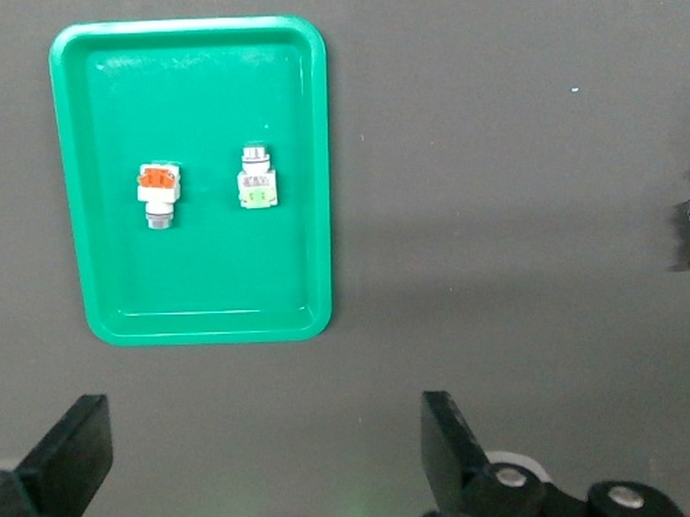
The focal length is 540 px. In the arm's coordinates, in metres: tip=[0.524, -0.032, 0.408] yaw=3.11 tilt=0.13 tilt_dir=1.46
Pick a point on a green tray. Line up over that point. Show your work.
Green tray: pixel (179, 93)
Going straight down, the gripper lands at: (295, 200)
Gap right in the image: about -0.115 m
Gap up in the image: about 0.113 m
Image right, in the arm's axes = (cos(yaw), sin(yaw)) = (cos(3.11), sin(3.11)) = (-1.000, 0.032)
Image up, in the arm's axes = (-sin(yaw), cos(yaw)) = (-0.032, -1.000)
Move = gap right * image right + gap up * image up = -0.115 * (-1.000, 0.032) + 0.113 * (-0.032, -1.000) = (0.111, -0.117) m
Goal = tip + move = (0.524, -0.032) + (0.111, -0.117) = (0.635, -0.149) m
Distance to move = sqrt(0.111^2 + (-0.117)^2) = 0.161 m
Lined up to begin with (within 0.02 m)? 0.161 >= 0.02, so no
